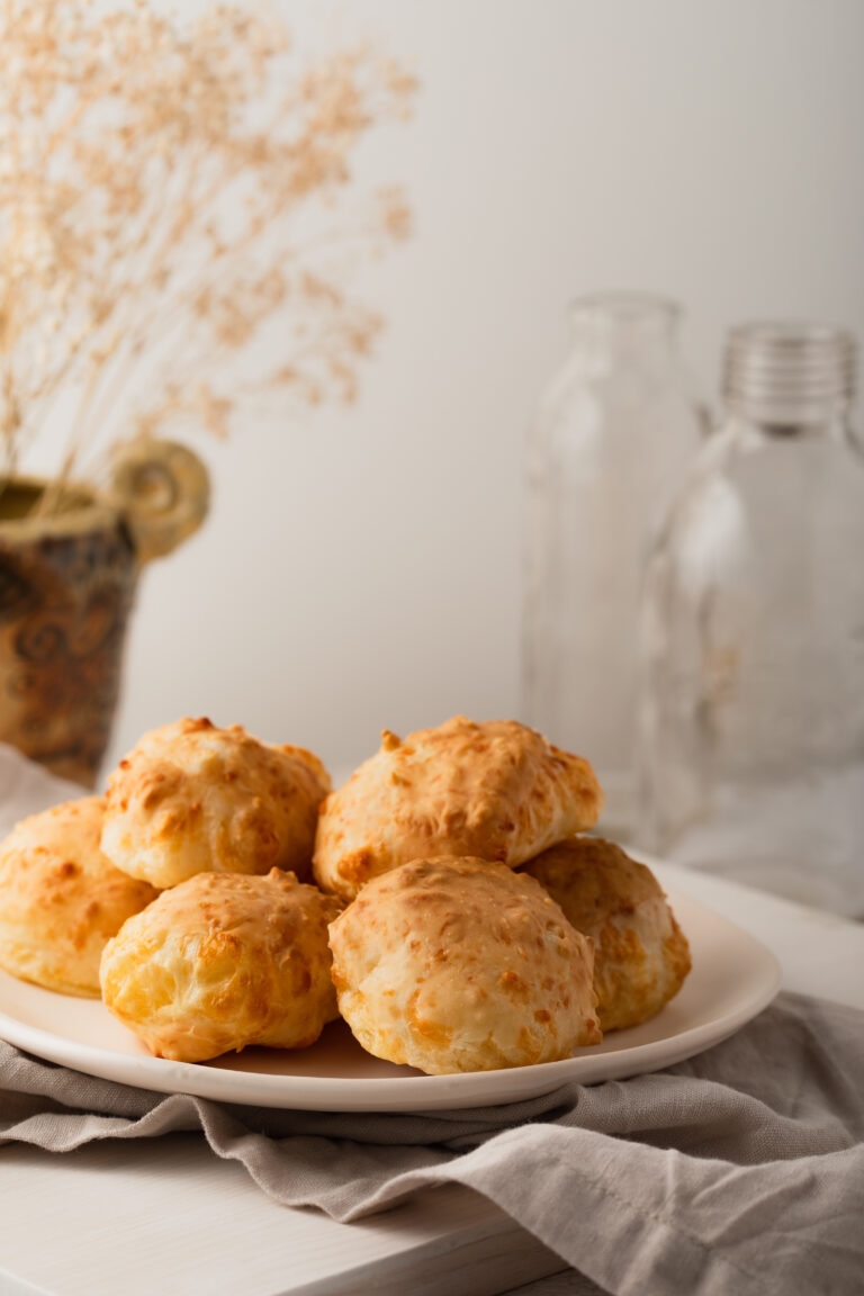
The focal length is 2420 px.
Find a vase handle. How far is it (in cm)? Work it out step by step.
Position in the image: (159, 494)
Endpoints: (149, 437), (169, 552)
Apparent size = sqrt((169 - 149)**2 + (552 - 437)**2) = 117 px
Actual size ~ 4.6 cm
Distance from the camera = focal length * actual size / apparent size = 2420 * 4.6 / 117 = 95.1 cm
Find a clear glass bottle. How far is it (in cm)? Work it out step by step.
Position in the image: (600, 528)
Endpoints: (604, 827), (623, 295)
Apparent size = sqrt((623 - 604)**2 + (827 - 295)**2) = 532 px
Actual size ~ 22.3 cm
Distance from the camera = focal length * actual size / apparent size = 2420 * 22.3 / 532 = 101.4 cm
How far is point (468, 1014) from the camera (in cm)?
62.9
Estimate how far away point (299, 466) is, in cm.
124.2
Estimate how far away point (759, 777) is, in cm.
97.2
